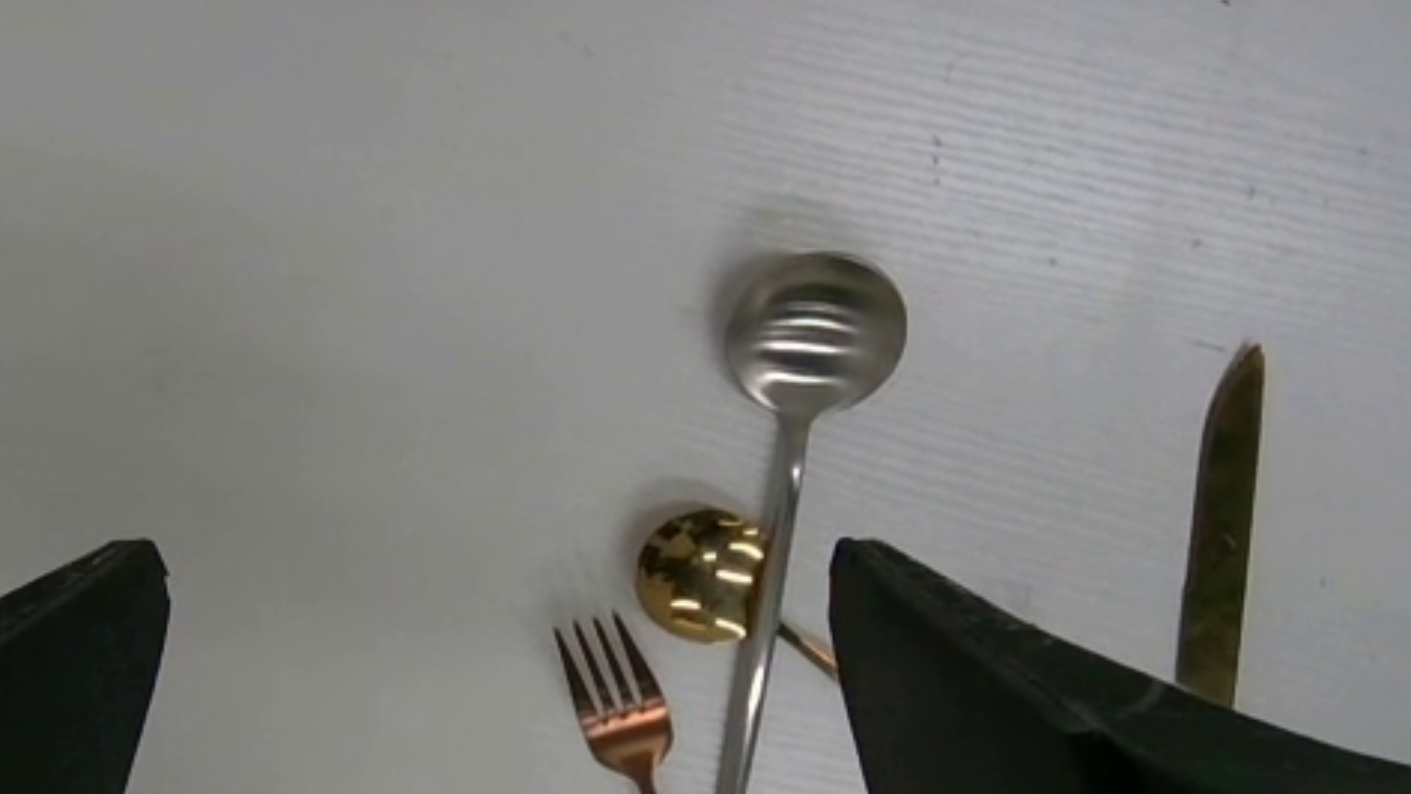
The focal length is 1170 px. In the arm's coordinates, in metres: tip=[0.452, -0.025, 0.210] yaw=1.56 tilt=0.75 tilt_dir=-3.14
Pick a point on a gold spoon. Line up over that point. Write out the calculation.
Gold spoon: at (699, 562)
Going straight down, the gripper lands at: (525, 400)
Gap right in the image ≈ 0.049 m
Gap up in the image ≈ -0.044 m
Image right, in the arm's axes = (cos(yaw), sin(yaw)) = (cos(1.56), sin(1.56)) = (0.011, 1.000)
Image up, in the arm's axes = (-sin(yaw), cos(yaw)) = (-1.000, 0.011)
Move = gap right · image right + gap up · image up = 0.049 · (0.011, 1.000) + (-0.044) · (-1.000, 0.011) = (0.045, 0.049) m
New position = tip + move = (0.452, -0.025) + (0.045, 0.049) = (0.497, 0.024) m
Length of the move = √(0.045² + 0.049²) = 0.067 m
Lined up before the move (within 0.02 m)? 0.067 ≥ 0.02, so no
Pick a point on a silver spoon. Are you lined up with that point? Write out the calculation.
Silver spoon: at (818, 323)
Going straight down, the gripper lands at: (525, 400)
Gap right in the image ≈ 0.080 m
Gap up in the image ≈ 0.023 m
Image right, in the arm's axes = (cos(yaw), sin(yaw)) = (cos(1.56), sin(1.56)) = (0.011, 1.000)
Image up, in the arm's axes = (-sin(yaw), cos(yaw)) = (-1.000, 0.011)
Move = gap right · image right + gap up · image up = 0.080 · (0.011, 1.000) + 0.023 · (-1.000, 0.011) = (-0.022, 0.080) m
New position = tip + move = (0.452, -0.025) + (-0.022, 0.080) = (0.430, 0.055) m
Length of the move = √((-0.022)² + 0.080²) = 0.083 m
Lined up (within 0.02 m)? 0.083 ≥ 0.02, so no
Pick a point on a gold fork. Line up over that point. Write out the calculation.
Gold fork: at (621, 705)
Going straight down, the gripper lands at: (525, 400)
Gap right in the image ≈ 0.028 m
Gap up in the image ≈ -0.092 m
Image right, in the arm's axes = (cos(yaw), sin(yaw)) = (cos(1.56), sin(1.56)) = (0.011, 1.000)
Image up, in the arm's axes = (-sin(yaw), cos(yaw)) = (-1.000, 0.011)
Move = gap right · image right + gap up · image up = 0.028 · (0.011, 1.000) + (-0.092) · (-1.000, 0.011) = (0.092, 0.027) m
New position = tip + move = (0.452, -0.025) + (0.092, 0.027) = (0.544, 0.002) m
Length of the move = √(0.092² + 0.027²) = 0.096 m
Lined up before the move (within 0.02 m)? 0.096 ≥ 0.02, so no
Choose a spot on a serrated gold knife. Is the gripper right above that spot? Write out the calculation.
Serrated gold knife: at (1230, 434)
Going straight down, the gripper lands at: (525, 400)
Gap right in the image ≈ 0.204 m
Gap up in the image ≈ -0.011 m
Image right, in the arm's axes = (cos(yaw), sin(yaw)) = (cos(1.56), sin(1.56)) = (0.011, 1.000)
Image up, in the arm's axes = (-sin(yaw), cos(yaw)) = (-1.000, 0.011)
Move = gap right · image right + gap up · image up = 0.204 · (0.011, 1.000) + (-0.011) · (-1.000, 0.011) = (0.013, 0.204) m
New position = tip + move = (0.452, -0.025) + (0.013, 0.204) = (0.465, 0.179) m
Length of the move = √(0.013² + 0.204²) = 0.204 m
Lined up (within 0.02 m)? 0.204 ≥ 0.02, so no
